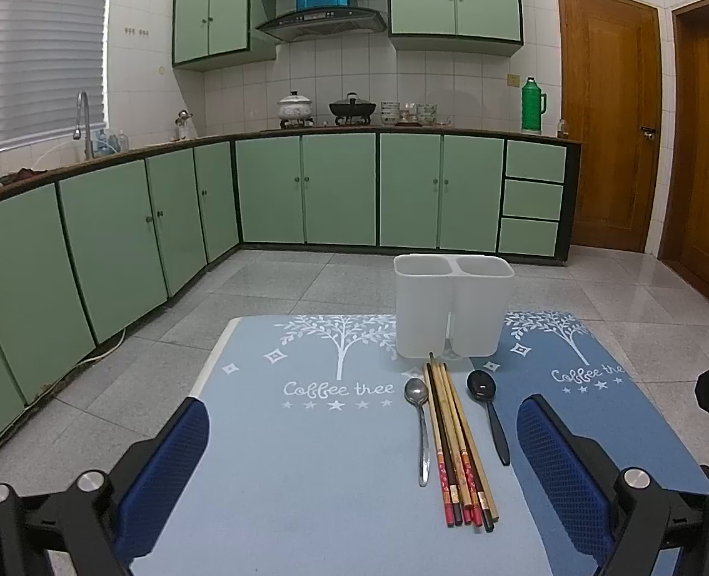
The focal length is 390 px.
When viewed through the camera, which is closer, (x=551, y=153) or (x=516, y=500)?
(x=516, y=500)

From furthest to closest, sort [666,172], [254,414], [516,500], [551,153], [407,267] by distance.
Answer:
[666,172]
[551,153]
[407,267]
[254,414]
[516,500]

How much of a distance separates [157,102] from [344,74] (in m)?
1.345

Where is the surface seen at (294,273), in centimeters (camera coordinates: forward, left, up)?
(214.6, 33.7, 8.1)

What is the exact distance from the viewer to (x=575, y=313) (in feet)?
5.370

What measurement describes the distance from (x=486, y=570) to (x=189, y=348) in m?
1.459

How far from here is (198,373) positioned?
1.310m

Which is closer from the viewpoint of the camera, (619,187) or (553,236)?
(553,236)

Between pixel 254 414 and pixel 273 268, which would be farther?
pixel 273 268

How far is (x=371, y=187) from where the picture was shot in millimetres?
2226

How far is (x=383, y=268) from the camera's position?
2.180 meters

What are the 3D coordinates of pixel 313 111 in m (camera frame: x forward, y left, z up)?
(2.592, 0.305, 1.291)

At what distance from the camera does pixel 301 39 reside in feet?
7.744

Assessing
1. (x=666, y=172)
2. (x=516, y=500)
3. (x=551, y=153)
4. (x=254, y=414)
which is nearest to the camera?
(x=516, y=500)

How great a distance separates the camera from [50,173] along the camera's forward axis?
3.342 feet

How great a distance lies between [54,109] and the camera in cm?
137.5

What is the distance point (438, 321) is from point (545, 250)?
1.992m

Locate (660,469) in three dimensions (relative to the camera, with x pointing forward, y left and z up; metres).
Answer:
(0.276, -0.325, -0.195)

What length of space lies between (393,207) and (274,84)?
1400 mm

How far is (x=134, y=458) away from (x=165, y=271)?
6.134 feet

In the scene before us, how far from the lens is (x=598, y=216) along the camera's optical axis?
2470 millimetres

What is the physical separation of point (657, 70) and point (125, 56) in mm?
3752

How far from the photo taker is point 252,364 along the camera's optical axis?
0.498 metres
